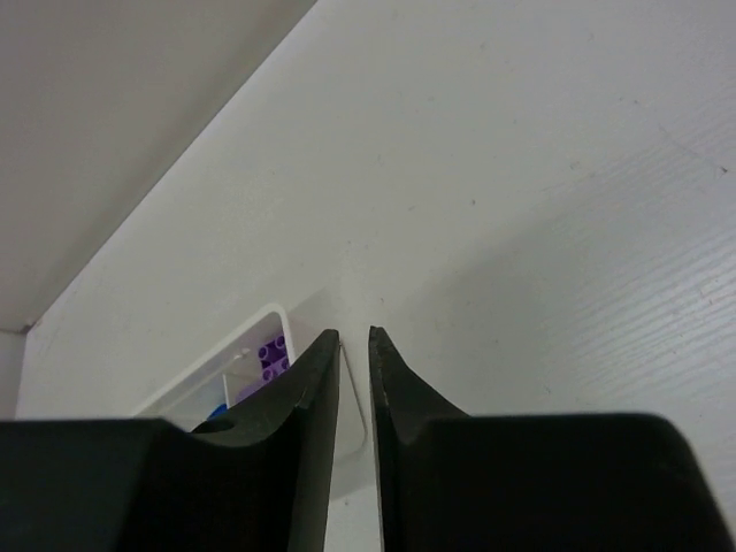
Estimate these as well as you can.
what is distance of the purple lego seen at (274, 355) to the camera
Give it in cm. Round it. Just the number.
29

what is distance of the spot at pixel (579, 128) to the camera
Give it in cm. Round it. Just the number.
25

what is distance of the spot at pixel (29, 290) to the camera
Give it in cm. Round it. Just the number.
76

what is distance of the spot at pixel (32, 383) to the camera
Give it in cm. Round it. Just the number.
72

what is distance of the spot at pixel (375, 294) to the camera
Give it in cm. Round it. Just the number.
31

